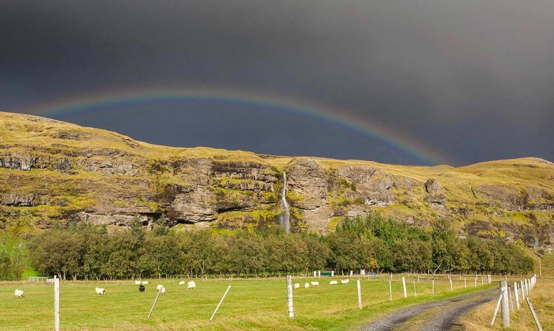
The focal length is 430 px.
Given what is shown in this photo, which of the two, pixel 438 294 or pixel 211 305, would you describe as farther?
pixel 438 294

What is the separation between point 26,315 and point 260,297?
28.4 meters

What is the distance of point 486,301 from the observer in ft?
152

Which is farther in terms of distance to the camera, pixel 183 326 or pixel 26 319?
pixel 26 319

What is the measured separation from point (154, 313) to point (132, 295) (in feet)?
90.8

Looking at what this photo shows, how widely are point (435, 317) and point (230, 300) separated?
84.8 ft

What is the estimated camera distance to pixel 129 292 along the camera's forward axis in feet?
233

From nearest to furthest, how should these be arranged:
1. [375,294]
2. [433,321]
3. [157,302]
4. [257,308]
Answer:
[433,321] < [257,308] < [157,302] < [375,294]

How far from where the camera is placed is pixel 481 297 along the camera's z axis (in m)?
53.8

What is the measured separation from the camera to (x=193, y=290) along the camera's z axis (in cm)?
7531

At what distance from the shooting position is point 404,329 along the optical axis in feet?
84.5

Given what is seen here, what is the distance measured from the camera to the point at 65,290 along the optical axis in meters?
77.0

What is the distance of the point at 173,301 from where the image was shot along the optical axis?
167ft

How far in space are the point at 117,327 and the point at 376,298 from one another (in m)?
34.5

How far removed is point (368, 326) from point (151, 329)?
13.6 m

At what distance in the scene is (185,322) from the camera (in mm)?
22969

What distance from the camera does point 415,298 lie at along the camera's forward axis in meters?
47.4

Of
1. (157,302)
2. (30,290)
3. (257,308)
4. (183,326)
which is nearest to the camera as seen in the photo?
(183,326)

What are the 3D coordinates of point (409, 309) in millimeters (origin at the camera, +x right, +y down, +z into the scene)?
(11607, 12614, 37844)

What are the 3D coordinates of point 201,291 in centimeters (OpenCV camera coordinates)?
(-1246, 2078, 7112)

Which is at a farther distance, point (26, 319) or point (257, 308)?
point (257, 308)

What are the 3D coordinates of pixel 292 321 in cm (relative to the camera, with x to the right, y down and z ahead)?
(91, 899, 2488)

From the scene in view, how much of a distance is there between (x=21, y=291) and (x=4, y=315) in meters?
24.9
